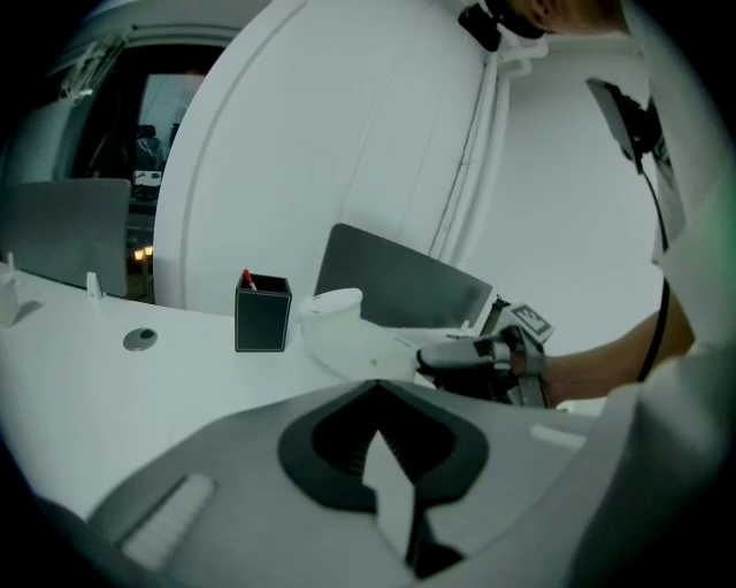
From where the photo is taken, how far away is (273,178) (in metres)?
0.406

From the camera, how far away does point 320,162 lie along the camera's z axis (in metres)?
0.450

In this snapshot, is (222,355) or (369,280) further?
(369,280)

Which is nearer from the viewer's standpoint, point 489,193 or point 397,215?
point 397,215

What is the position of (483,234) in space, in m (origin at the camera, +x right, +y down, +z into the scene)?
(0.631, -0.326, 0.840)

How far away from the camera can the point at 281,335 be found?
278 mm

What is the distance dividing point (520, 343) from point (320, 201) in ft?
1.949

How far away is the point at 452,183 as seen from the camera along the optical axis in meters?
0.737

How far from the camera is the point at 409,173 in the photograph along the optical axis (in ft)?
2.012

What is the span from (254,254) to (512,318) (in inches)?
24.31

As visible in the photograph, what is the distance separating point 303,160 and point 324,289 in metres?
0.406

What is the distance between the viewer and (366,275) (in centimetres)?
40.9

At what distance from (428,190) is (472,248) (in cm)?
41.8

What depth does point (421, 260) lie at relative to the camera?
1.534 ft

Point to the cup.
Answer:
[351, 343]

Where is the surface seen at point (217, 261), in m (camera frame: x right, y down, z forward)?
(-0.449, -0.095, 0.412)

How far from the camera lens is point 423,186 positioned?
669mm

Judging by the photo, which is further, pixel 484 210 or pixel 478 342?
pixel 484 210
